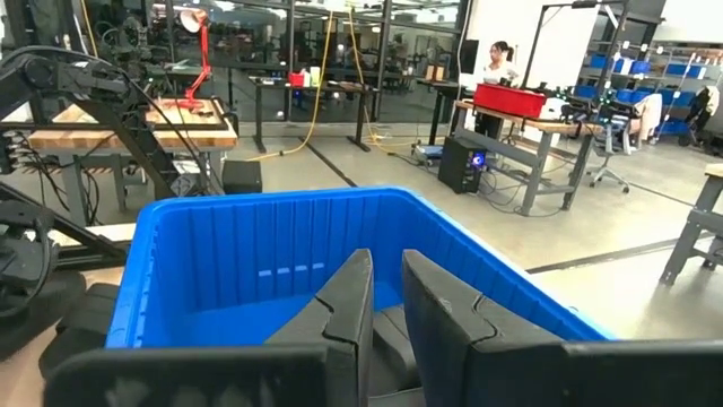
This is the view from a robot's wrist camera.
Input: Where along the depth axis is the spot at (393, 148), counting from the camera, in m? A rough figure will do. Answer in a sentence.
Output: The spot at (393, 148) lies at roughly 5.0 meters from the camera.
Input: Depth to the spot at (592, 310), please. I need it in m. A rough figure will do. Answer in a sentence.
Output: Measured from the camera, the spot at (592, 310) is 2.1 meters away.
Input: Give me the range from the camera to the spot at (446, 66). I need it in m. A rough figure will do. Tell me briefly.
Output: The spot at (446, 66) is at a depth of 4.5 meters.
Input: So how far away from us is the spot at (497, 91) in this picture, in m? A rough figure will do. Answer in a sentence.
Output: In camera coordinates, the spot at (497, 91) has a depth of 3.4 meters.
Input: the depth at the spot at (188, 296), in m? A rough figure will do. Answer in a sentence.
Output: From where the picture was taken, the spot at (188, 296) is about 0.6 meters away.
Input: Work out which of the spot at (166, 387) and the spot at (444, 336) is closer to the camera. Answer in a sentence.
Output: Of the two, the spot at (166, 387) and the spot at (444, 336), the one nearest the camera is the spot at (166, 387).
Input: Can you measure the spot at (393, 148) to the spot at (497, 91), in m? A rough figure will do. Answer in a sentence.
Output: The segment joining the spot at (393, 148) and the spot at (497, 91) has a length of 1.8 meters.
